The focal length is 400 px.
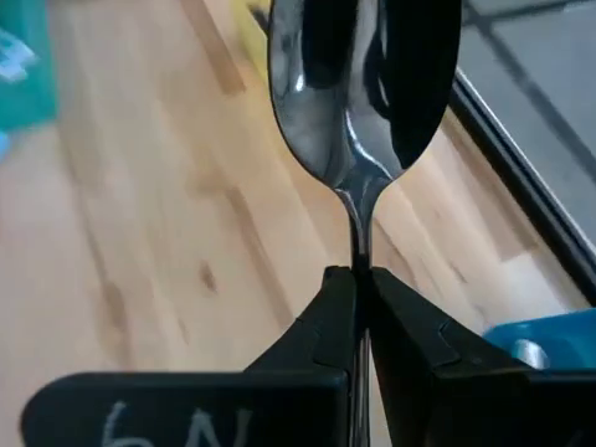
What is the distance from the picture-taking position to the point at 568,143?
145.3 centimetres

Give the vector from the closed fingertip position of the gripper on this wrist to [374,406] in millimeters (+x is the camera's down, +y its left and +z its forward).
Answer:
(110, -34, 169)

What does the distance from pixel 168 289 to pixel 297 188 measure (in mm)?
131

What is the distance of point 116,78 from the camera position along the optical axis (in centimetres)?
39.0

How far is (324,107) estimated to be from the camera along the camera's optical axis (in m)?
0.098

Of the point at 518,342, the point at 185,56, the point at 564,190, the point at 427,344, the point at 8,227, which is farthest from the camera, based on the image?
the point at 564,190

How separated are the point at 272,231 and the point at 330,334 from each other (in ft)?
0.863

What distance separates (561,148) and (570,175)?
12.1cm

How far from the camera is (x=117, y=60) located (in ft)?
1.312

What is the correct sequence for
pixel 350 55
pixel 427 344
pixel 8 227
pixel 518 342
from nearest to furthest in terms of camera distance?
1. pixel 427 344
2. pixel 350 55
3. pixel 518 342
4. pixel 8 227

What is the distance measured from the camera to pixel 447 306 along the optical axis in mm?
311

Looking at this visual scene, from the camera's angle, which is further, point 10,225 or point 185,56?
point 185,56

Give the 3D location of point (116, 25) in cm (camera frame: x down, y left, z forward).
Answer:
(-20.0, 18.3, 42.0)

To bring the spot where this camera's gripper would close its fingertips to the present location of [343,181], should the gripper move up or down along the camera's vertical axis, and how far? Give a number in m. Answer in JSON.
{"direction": "up", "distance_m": 0.028}

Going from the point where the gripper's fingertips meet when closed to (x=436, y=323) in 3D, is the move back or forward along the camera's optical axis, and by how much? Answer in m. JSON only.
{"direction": "back", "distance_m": 0.035}

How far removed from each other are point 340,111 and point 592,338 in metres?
0.273

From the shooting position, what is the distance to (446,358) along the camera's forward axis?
61 millimetres

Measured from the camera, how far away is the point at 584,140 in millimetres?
1465

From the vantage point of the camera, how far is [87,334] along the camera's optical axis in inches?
11.42

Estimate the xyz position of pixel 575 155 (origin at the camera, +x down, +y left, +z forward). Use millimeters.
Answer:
(-255, -1046, 1432)

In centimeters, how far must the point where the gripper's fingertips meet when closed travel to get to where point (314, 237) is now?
22.2

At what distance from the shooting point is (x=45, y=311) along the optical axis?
0.296 m

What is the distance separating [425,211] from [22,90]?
13.15 inches

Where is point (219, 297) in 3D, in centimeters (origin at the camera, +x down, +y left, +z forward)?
(5.5, 5.8, 30.6)

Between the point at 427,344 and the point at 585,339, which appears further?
the point at 585,339

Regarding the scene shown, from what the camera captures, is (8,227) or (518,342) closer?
(518,342)

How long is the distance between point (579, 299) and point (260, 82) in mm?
347
